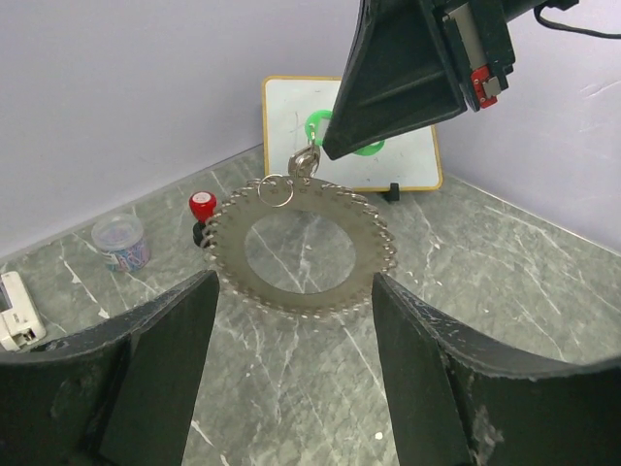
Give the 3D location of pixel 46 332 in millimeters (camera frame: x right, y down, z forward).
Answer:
(-297, 109, 423)

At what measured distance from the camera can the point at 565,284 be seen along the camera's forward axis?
0.53 m

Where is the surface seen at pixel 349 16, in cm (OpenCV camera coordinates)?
(8.2, -44.7, 77.2)

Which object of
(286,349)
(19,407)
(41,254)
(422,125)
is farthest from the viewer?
(41,254)

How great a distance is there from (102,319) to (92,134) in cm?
26.3

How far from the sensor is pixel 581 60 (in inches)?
21.83

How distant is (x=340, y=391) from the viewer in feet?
1.30

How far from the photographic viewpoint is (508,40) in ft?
0.53

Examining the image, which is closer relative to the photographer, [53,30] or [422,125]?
[422,125]

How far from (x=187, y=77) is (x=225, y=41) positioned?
0.09 m

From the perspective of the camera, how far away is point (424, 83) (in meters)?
0.19

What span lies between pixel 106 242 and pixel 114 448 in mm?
441

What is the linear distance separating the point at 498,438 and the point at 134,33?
23.31 inches

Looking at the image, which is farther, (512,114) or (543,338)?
(512,114)

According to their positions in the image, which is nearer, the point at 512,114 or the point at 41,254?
the point at 41,254

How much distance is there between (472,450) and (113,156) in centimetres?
61.5

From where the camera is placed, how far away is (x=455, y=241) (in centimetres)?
58.2

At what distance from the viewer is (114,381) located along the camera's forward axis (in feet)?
0.27

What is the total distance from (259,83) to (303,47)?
0.12m

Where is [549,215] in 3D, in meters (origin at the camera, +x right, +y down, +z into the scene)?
(0.436, -0.037, 0.683)

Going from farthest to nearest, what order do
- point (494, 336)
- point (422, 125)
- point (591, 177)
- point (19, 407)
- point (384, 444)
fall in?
point (591, 177)
point (494, 336)
point (384, 444)
point (422, 125)
point (19, 407)

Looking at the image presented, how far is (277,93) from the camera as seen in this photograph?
0.64 m

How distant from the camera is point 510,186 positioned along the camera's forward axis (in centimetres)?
70.9
